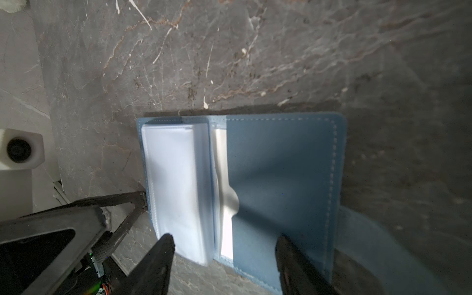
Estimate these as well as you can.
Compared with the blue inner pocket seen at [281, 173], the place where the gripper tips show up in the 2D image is lower.
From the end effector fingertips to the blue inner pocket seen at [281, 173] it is 4.9 centimeters.
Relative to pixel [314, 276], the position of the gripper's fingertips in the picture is higher.
